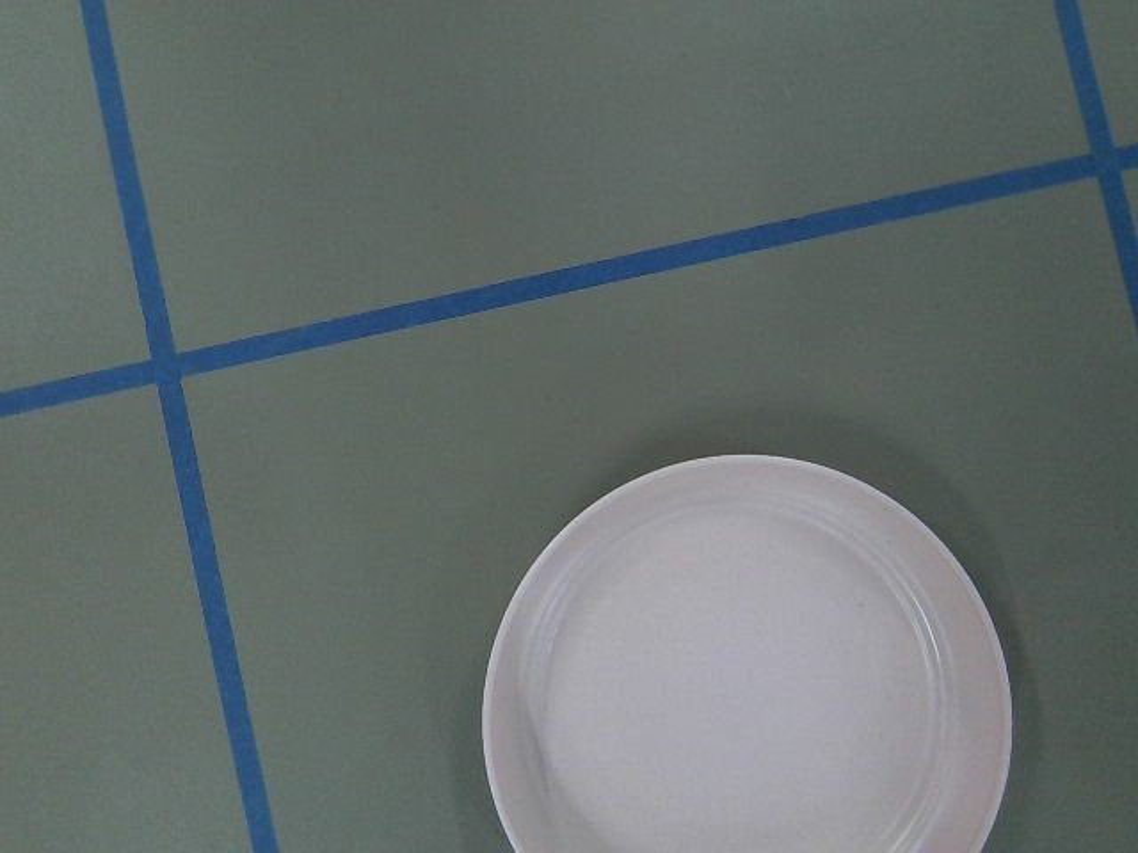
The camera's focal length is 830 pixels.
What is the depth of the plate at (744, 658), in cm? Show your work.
Physical size ~ 19.7 cm
Edge pixels: (491, 654), (1001, 654)
Size in pixels = 1001 - 491 = 510 px
Distance from the camera = focal length * physical size / size in pixels = 830 * 19.7 / 510 = 32.1 cm
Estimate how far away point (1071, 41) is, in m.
0.350
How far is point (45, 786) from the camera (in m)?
0.340
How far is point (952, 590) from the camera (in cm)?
32.3
